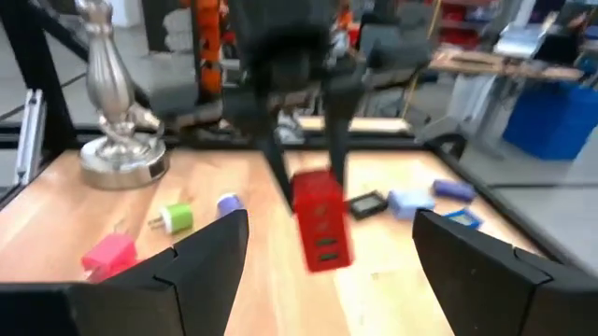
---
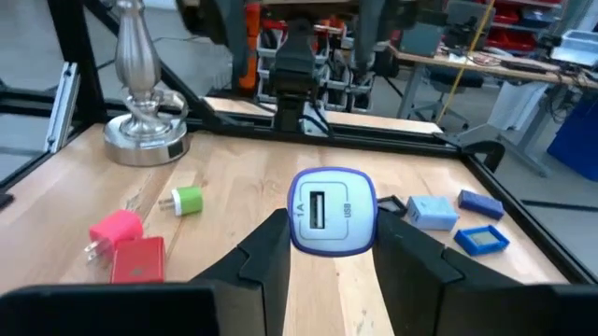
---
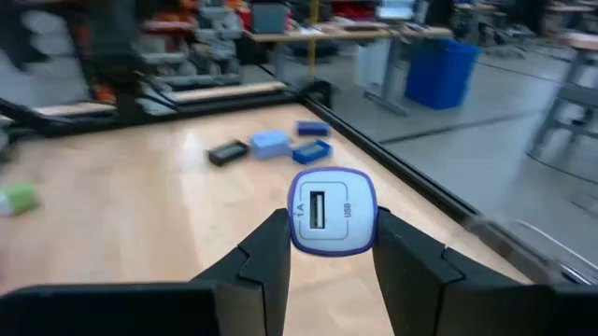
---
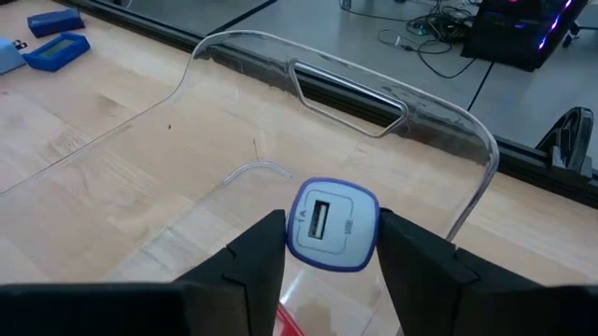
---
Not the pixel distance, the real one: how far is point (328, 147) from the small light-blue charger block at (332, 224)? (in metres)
Approximately 0.177 m
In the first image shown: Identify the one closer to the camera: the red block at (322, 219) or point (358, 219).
The red block at (322, 219)
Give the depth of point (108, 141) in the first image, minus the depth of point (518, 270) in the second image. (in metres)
0.077 m
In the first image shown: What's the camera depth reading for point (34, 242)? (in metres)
Approximately 0.342 m
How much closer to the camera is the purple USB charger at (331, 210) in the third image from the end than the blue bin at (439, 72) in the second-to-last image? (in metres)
2.673 m
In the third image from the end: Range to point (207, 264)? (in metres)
Approximately 0.320 m
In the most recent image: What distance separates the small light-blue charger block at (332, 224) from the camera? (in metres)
Approximately 0.097 m
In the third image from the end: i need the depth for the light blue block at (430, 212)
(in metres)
Approximately 0.403 m
